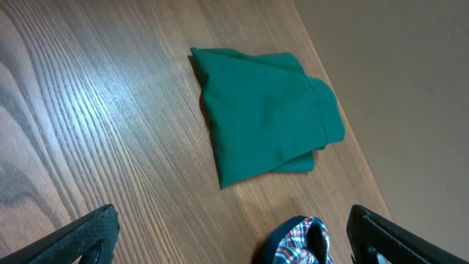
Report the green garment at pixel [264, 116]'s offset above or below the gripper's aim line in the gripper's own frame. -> 8.0 cm down
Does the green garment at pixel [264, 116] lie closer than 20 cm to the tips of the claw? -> no
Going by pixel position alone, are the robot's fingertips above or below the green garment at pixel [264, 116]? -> below
